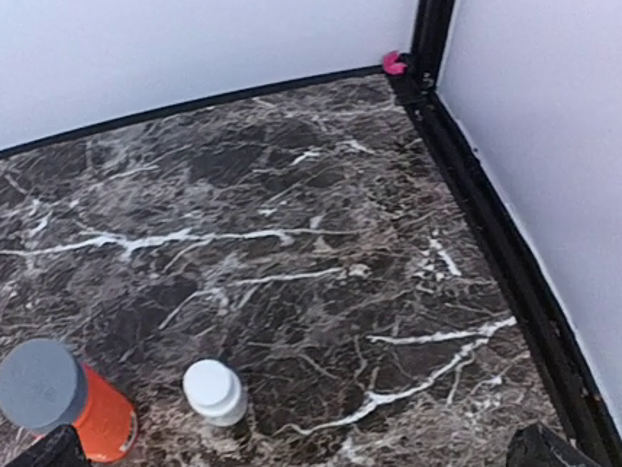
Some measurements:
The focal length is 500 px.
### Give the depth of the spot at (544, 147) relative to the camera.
About 39.9 centimeters

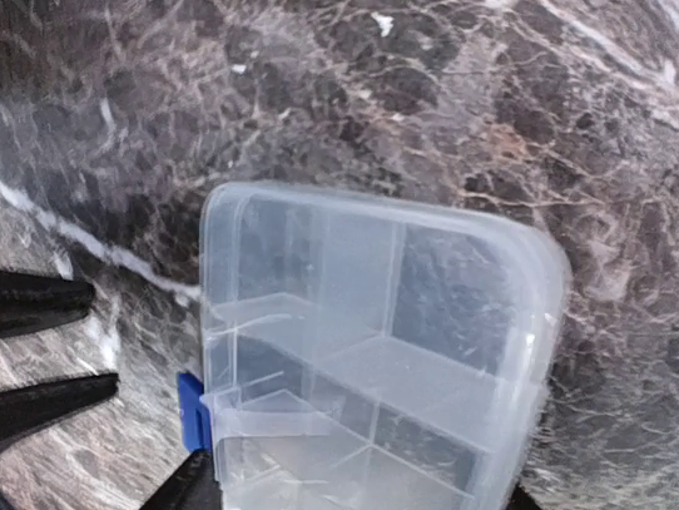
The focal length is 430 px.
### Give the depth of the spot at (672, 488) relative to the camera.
About 7.9 centimeters

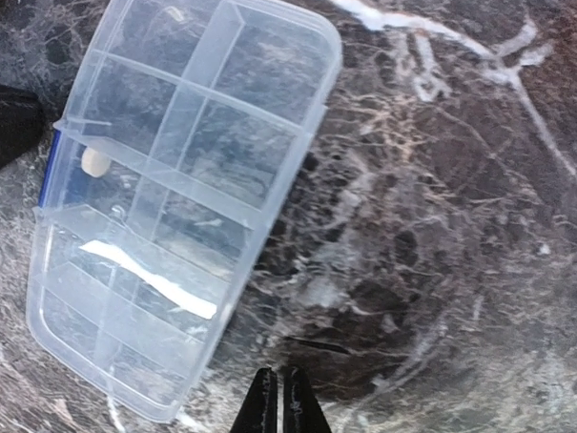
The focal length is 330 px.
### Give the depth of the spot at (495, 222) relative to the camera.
About 8.7 centimeters

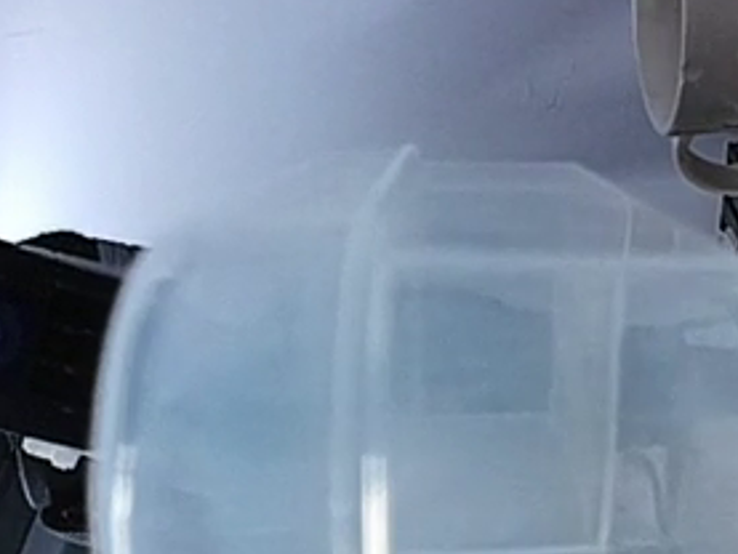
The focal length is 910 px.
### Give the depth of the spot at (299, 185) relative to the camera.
About 74.0 centimeters

